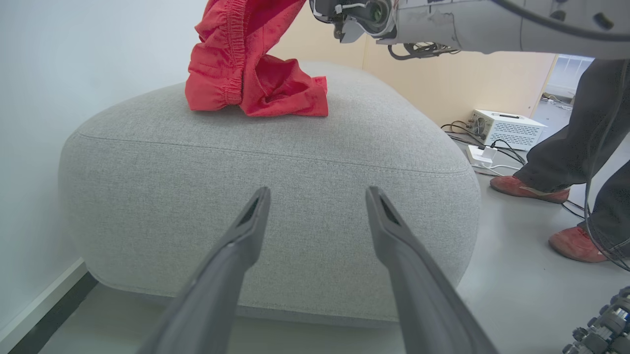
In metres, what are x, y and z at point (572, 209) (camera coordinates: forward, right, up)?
(0.782, 0.887, -0.132)

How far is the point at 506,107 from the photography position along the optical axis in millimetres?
1400

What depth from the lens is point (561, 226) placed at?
27.79 inches

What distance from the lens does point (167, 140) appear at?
0.873 ft

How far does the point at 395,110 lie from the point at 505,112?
1479mm

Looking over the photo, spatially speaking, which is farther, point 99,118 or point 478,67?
point 478,67

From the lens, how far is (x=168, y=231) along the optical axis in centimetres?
27.3

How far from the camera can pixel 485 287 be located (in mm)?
509

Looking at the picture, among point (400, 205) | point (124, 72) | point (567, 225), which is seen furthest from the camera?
point (567, 225)

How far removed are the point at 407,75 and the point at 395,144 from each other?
1258 millimetres

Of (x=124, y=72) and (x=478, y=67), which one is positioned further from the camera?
(x=478, y=67)

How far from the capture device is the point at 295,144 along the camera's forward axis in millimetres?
277

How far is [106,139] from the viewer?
0.27 meters

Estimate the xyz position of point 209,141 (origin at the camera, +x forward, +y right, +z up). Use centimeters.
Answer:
(26.8, -11.6, 3.3)

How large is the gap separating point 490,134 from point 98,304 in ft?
5.40

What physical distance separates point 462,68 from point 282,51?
100.4cm

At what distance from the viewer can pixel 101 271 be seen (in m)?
0.30
